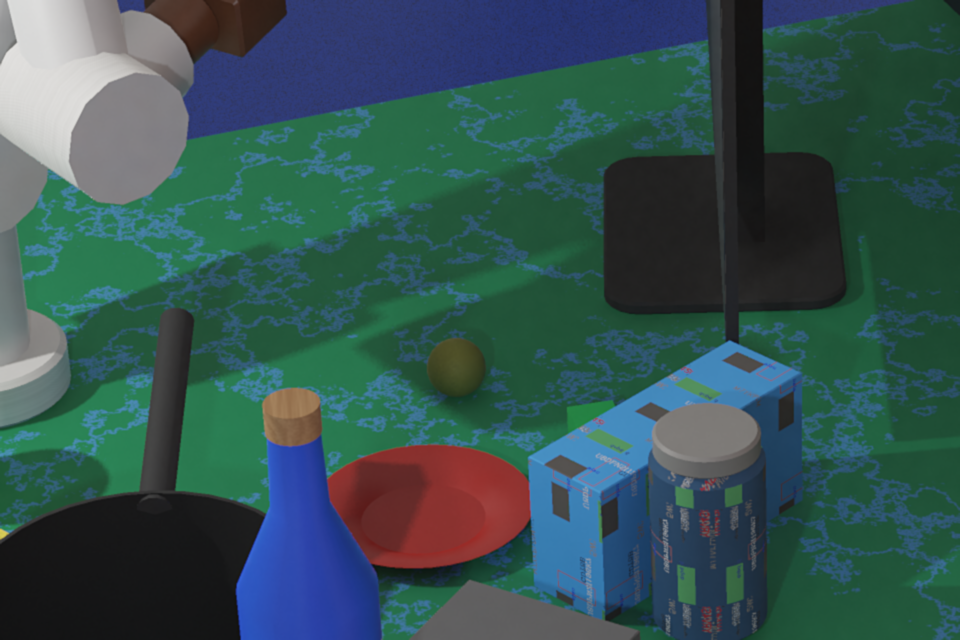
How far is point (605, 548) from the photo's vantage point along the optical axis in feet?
7.27

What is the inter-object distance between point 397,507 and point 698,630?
24.9 centimetres

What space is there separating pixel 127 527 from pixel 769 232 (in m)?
0.64

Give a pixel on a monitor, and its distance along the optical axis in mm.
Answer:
(682, 206), 2674 mm

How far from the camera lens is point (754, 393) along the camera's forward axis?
2.28 m

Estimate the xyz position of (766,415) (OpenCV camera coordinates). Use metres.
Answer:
(0.179, 0.060, 2.290)

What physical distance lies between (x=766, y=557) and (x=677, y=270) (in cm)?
42.1

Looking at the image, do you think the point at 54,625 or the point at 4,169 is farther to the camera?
the point at 4,169

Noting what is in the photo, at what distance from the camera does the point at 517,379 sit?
249.6 cm

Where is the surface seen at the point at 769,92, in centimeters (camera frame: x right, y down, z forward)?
(22.4, -17.6, 284.6)

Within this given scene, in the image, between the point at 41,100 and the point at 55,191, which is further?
the point at 55,191

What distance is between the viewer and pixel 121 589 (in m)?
2.21

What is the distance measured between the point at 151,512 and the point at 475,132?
701 mm

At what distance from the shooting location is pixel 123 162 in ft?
7.57

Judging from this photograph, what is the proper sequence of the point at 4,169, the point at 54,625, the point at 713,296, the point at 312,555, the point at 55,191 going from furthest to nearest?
the point at 55,191 → the point at 713,296 → the point at 4,169 → the point at 54,625 → the point at 312,555

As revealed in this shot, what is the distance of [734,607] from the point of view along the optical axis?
2.20 metres

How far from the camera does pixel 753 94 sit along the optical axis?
2.56 m

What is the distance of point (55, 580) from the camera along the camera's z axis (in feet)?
7.18

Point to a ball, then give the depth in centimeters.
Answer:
[456,367], 245.4 centimeters
